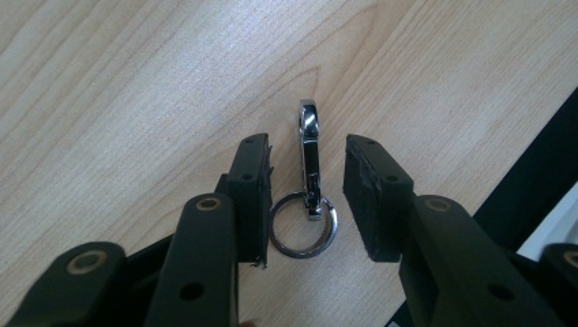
[request] What's the depth of point (277, 111) in this frame?
(1) 3.7 cm (2) 8.5 cm (3) 13.0 cm (4) 5.6 cm
[reply] (3) 13.0 cm
[request] What's the depth of point (413, 86) in this frame?
(1) 13.7 cm (2) 7.4 cm
[reply] (1) 13.7 cm
[request] What's the depth of point (427, 237) in this frame?
(1) 6.5 cm (2) 3.7 cm
[reply] (1) 6.5 cm
